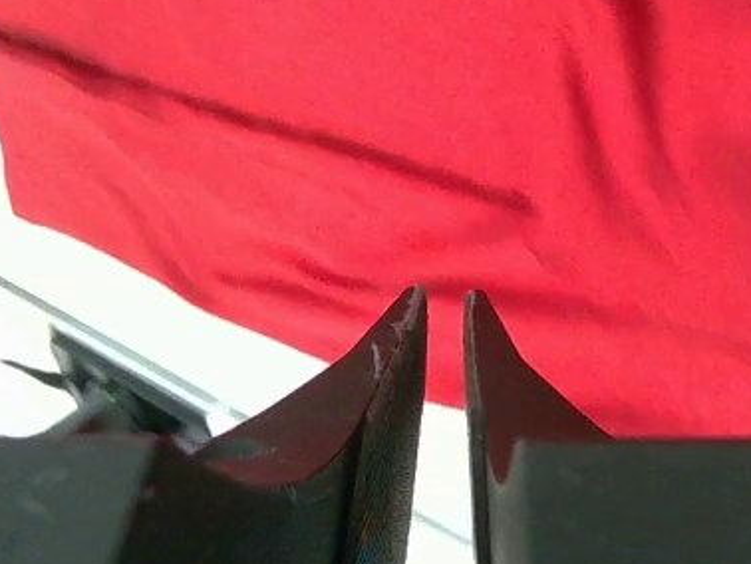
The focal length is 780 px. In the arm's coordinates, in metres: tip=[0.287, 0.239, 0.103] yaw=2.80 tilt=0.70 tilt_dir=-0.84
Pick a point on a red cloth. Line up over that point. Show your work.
Red cloth: pixel (680, 42)
Spot straight below the gripper: (640, 144)
Gap right in the image ≈ 0.006 m
Gap up in the image ≈ 0.029 m
Image right, in the arm's axes = (cos(yaw), sin(yaw)) = (cos(2.80), sin(2.80)) = (-0.942, 0.335)
Image up, in the arm's axes = (-sin(yaw), cos(yaw)) = (-0.335, -0.942)
Move = gap right * image right + gap up * image up = 0.006 * (-0.942, 0.335) + 0.029 * (-0.335, -0.942) = (-0.015, -0.025) m
Target = tip + move = (0.287, 0.239) + (-0.015, -0.025) = (0.272, 0.214) m
Length of the move = sqrt((-0.015)^2 + (-0.025)^2) = 0.029 m
Lined up already (within 0.02 m)? 0.029 >= 0.02, so no
